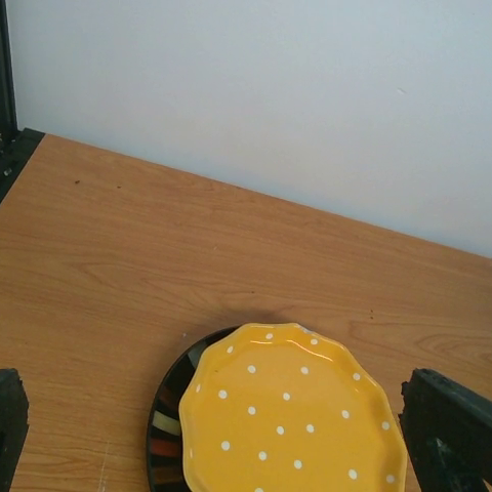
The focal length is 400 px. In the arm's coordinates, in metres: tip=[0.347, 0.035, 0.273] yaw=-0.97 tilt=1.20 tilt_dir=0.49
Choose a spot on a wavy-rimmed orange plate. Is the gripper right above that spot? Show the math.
Wavy-rimmed orange plate: at (284, 414)
Where the gripper would land: below the image
Offset right in the image: about 0.133 m
Offset up in the image: about 0.093 m
Image right, in the arm's axes = (cos(yaw), sin(yaw)) = (cos(-0.97), sin(-0.97)) = (0.565, -0.825)
Image up, in the arm's axes = (-sin(yaw), cos(yaw)) = (0.825, 0.565)
Move = offset right * image right + offset up * image up = 0.133 * (0.565, -0.825) + 0.093 * (0.825, 0.565) = (0.152, -0.057) m
Target = tip + move = (0.347, 0.035) + (0.152, -0.057) = (0.499, -0.022) m
Distance to move = sqrt(0.152^2 + (-0.057)^2) = 0.162 m
Lined up (within 0.02 m)? 0.162 >= 0.02, so no
